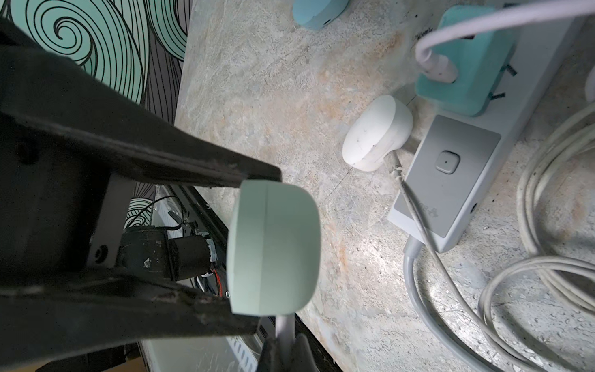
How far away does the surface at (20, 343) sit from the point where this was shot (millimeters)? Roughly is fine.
58 millimetres
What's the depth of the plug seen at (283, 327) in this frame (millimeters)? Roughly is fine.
85 millimetres
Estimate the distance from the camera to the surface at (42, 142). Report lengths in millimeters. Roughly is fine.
79 millimetres
